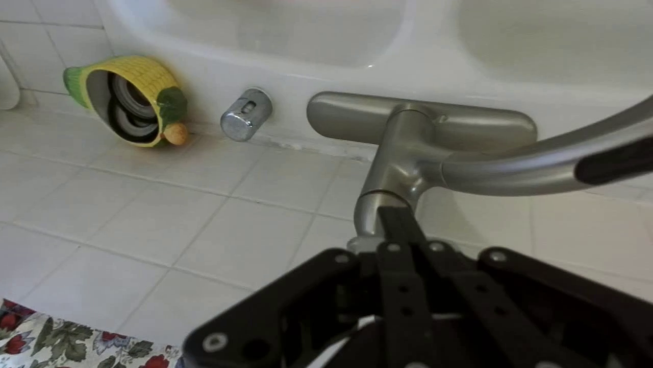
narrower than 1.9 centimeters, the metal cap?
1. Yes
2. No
2. No
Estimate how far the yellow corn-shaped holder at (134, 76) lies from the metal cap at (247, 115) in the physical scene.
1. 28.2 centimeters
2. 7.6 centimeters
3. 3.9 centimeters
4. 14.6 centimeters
4. 14.6 centimeters
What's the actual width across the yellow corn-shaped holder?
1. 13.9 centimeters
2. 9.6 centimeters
1. 13.9 centimeters
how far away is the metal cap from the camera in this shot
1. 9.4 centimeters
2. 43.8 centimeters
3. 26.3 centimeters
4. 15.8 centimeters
2. 43.8 centimeters
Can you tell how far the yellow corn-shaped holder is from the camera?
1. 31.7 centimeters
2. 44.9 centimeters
2. 44.9 centimeters
